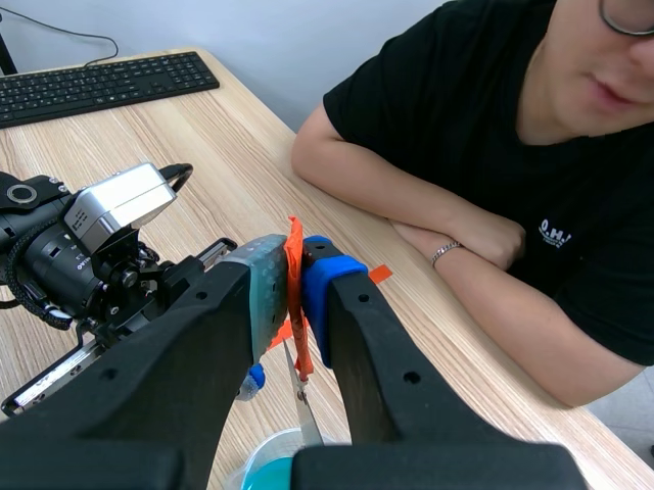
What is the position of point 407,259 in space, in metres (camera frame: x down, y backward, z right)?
(0.025, -0.574, 0.106)

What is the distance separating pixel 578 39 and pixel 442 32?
0.698ft

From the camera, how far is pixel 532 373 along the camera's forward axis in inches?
18.88

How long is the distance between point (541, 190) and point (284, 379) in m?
0.375

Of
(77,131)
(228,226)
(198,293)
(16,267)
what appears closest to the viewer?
(198,293)

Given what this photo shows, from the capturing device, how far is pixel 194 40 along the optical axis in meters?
0.834

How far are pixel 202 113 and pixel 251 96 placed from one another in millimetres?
110

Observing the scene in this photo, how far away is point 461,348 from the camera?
1.633 feet

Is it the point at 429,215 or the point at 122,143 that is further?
the point at 122,143

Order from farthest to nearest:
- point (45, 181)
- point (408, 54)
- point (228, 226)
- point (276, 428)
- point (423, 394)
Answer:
point (228, 226) > point (408, 54) > point (276, 428) > point (45, 181) > point (423, 394)

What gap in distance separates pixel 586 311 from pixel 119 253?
1.511ft

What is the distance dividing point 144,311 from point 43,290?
6.8 centimetres

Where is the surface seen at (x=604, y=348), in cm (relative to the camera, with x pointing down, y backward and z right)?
(11.4, -42.5, 29.2)

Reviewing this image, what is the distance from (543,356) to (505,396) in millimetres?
64

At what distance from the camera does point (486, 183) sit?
52.2 centimetres

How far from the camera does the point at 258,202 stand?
59.5 centimetres

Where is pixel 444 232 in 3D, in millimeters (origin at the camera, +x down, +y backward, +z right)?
(-14, -546, 151)

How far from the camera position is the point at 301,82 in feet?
2.935

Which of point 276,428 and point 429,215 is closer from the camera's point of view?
point 276,428

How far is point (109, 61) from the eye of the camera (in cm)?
73.0

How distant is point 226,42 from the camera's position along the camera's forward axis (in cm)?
83.4

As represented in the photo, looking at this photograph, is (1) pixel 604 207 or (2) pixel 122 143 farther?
(2) pixel 122 143

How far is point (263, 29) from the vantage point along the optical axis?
81.1cm
